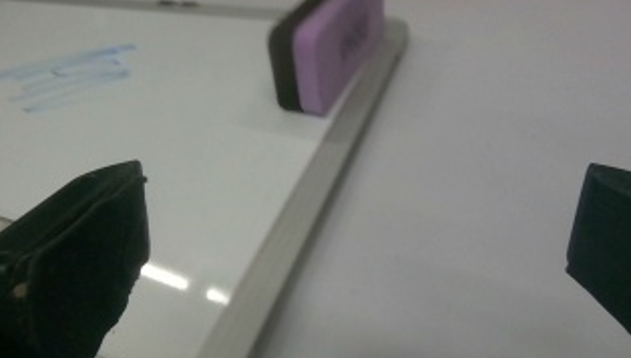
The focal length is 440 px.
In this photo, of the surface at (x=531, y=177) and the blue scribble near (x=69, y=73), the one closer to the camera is the surface at (x=531, y=177).
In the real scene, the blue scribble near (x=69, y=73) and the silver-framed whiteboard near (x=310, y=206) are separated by 23.1 centimetres, point to point.
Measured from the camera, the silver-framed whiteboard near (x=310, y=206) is 20.1 centimetres away.
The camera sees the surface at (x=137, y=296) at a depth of 17.6 centimetres.
